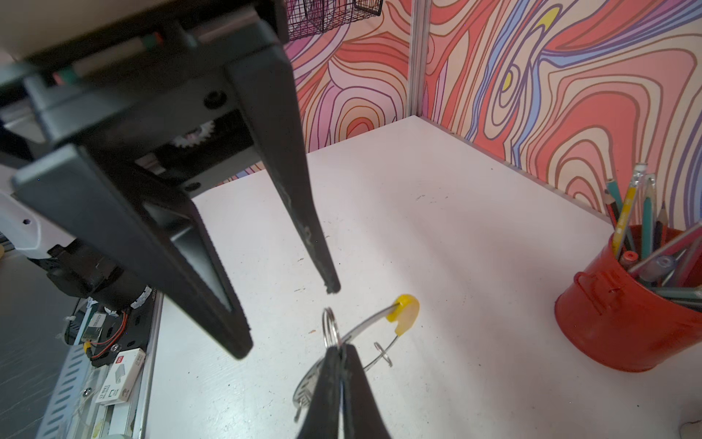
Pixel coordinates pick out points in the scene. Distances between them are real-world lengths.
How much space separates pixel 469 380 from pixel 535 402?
0.201ft

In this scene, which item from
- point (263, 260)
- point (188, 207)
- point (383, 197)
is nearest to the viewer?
point (188, 207)

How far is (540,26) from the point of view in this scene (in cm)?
42.9

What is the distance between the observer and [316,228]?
8.7cm

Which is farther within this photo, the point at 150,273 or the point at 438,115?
the point at 438,115

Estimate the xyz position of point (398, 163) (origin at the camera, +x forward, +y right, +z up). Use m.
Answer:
(0.590, 0.147, 0.124)

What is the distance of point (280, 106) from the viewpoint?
7.6cm

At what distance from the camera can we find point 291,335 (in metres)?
0.339

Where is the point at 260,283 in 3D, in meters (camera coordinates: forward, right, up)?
(0.406, -0.127, -0.101)

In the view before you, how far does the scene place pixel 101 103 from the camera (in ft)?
0.210

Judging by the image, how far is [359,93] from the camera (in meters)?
0.698

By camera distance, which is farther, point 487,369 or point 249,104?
point 487,369

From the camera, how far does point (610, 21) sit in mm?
354

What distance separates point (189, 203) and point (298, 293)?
28.6 centimetres

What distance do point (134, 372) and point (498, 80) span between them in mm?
798

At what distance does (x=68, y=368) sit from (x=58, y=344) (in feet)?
0.197

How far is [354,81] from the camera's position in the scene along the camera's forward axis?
2.210 ft

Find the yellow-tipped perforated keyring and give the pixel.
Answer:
(407, 311)

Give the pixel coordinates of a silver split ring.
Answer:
(329, 326)
